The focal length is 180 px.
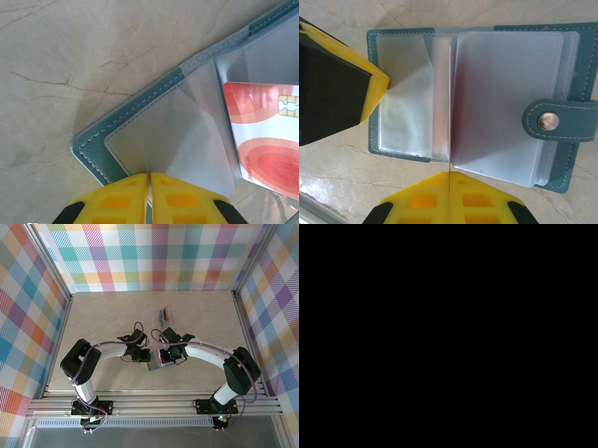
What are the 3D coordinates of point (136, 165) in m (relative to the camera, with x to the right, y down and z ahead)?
(-0.005, 0.025, 0.087)

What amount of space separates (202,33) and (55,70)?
0.221 feet

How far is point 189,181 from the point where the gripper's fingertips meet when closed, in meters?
0.026

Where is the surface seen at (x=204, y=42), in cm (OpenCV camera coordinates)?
(2.8, -3.5, 9.0)

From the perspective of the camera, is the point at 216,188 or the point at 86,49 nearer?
the point at 86,49

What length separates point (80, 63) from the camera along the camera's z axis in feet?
0.218

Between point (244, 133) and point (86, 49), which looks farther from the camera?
point (244, 133)

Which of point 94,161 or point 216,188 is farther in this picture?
point 216,188

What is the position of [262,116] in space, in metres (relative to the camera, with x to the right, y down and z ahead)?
(0.054, 0.002, 0.085)

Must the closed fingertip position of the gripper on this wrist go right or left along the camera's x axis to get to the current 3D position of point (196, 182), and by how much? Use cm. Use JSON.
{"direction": "right", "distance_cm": 2.8}

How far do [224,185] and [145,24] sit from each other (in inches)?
4.18

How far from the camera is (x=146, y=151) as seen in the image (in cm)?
8.7

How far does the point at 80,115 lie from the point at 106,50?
0.089ft

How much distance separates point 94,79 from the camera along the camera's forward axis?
0.230 feet

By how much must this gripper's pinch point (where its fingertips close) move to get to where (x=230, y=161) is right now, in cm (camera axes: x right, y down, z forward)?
(5.2, -0.5, 2.2)

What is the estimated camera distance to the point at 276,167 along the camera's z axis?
9.5 cm

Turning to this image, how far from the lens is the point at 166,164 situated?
0.094 m

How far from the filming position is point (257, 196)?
166mm

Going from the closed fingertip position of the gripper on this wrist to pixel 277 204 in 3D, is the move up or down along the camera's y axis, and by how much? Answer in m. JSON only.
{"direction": "down", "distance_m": 0.063}

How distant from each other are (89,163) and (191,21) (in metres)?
0.077

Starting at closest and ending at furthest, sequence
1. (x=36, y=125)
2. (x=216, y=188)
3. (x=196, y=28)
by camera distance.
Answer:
(x=36, y=125) → (x=196, y=28) → (x=216, y=188)

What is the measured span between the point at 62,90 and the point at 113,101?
0.066 ft

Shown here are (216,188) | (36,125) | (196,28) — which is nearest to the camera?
(36,125)

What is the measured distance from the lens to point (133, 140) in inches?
3.25

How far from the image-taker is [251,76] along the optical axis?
9.0cm

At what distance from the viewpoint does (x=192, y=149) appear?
0.320ft
